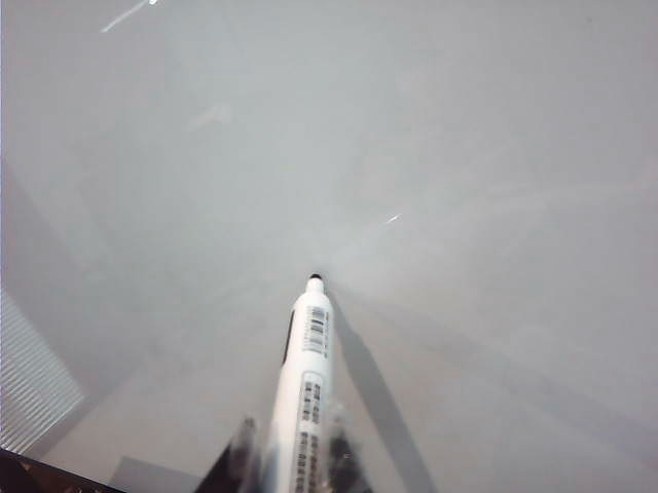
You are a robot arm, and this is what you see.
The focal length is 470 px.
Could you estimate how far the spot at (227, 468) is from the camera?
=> 8.3 cm
